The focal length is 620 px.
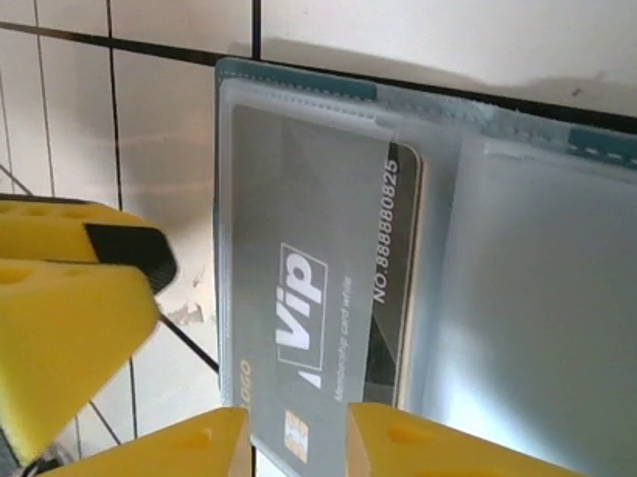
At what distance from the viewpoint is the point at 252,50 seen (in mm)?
152

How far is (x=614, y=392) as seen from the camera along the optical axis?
0.09 meters

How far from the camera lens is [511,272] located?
0.308 ft

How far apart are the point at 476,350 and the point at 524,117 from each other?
0.04m

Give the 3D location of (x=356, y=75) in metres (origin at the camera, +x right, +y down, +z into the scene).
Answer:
(0.008, -0.033, 0.125)

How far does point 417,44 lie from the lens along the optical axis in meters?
0.11

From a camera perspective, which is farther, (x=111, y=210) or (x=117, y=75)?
(x=117, y=75)

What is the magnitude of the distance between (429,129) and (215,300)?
4.51 inches

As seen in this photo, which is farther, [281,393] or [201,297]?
[201,297]

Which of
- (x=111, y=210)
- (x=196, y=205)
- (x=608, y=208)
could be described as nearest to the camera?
(x=608, y=208)

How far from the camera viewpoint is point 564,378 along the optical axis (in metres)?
0.09

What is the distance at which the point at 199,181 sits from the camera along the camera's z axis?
188mm

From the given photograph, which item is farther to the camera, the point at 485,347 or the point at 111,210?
the point at 111,210

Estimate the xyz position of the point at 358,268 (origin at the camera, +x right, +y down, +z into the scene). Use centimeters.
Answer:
(0.7, 0.6, 11.9)

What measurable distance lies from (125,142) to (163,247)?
3.35 inches

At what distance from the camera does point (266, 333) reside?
0.15 m

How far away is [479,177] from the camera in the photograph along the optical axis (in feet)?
0.31

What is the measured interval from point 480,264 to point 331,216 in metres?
0.04

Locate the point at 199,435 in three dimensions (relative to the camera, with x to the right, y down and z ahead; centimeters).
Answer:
(-1.5, 2.5, 8.0)

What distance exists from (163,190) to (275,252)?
3.38 inches

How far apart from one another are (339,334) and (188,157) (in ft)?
0.30

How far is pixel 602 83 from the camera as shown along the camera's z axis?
8.7cm

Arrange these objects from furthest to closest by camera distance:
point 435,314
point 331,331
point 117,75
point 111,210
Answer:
point 117,75 → point 111,210 → point 331,331 → point 435,314
